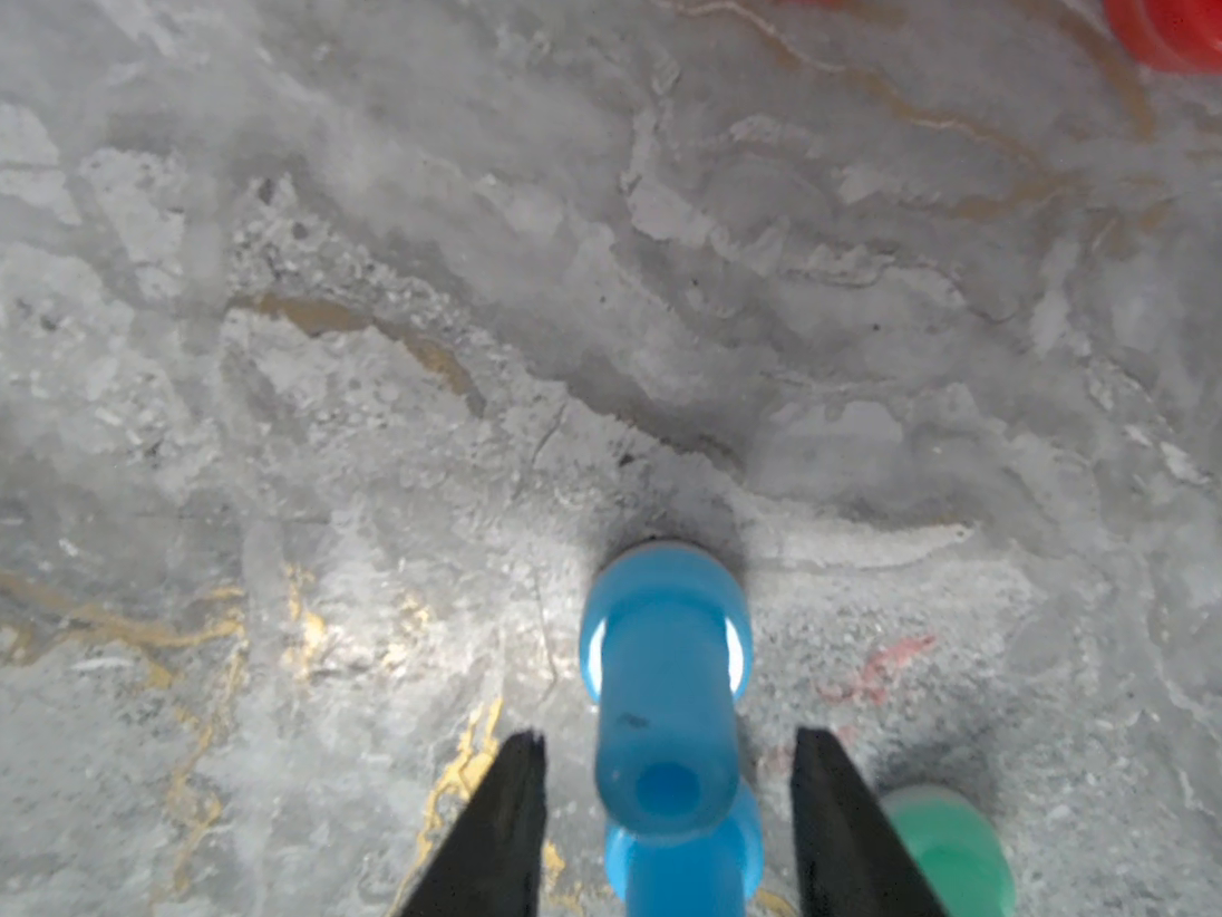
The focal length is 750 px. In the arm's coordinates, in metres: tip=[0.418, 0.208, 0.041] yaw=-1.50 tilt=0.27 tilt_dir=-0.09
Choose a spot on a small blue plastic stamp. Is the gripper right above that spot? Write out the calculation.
Small blue plastic stamp: pixel (690, 884)
Where the gripper would land: (682, 779)
Gap right in the image ≈ 0.001 m
Gap up in the image ≈ -0.022 m
Image right, in the arm's axes = (cos(yaw), sin(yaw)) = (cos(-1.50), sin(-1.50)) = (0.071, -0.997)
Image up, in the arm's axes = (-sin(yaw), cos(yaw)) = (0.997, 0.071)
Move = gap right × image right + gap up × image up = 0.001 × (0.071, -0.997) + (-0.022) × (0.997, 0.071) = (-0.022, -0.003) m
Target = tip + move = (0.418, 0.208) + (-0.022, -0.003) = (0.396, 0.205) m
Distance to move = √((-0.022)² + (-0.003)²) = 0.022 m
Lined up (within 0.02 m)? 0.022 ≥ 0.02, so no
